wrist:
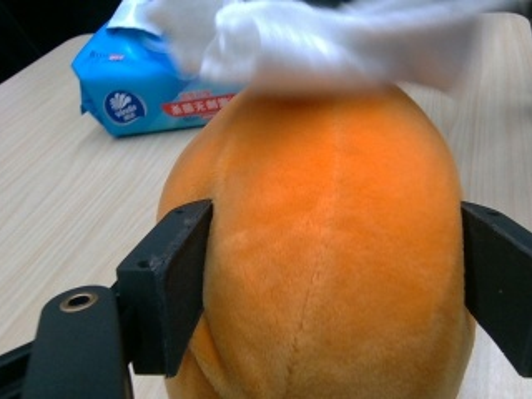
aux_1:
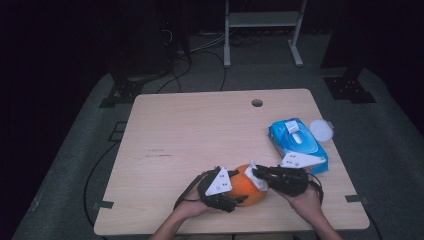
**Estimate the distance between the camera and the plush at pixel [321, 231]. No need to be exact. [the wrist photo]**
Estimated at 7 cm.

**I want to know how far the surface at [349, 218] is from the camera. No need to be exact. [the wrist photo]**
Around 7 cm.

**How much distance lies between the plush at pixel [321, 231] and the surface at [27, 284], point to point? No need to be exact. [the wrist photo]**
Close to 23 cm.

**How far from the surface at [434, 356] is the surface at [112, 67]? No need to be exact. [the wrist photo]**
That's roughly 30 cm.

